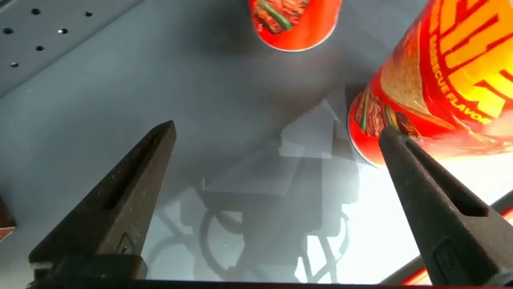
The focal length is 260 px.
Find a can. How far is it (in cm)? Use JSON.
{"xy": [294, 23], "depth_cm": 17.8}
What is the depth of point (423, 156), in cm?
10.2
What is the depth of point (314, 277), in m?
0.177
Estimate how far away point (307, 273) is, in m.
0.178
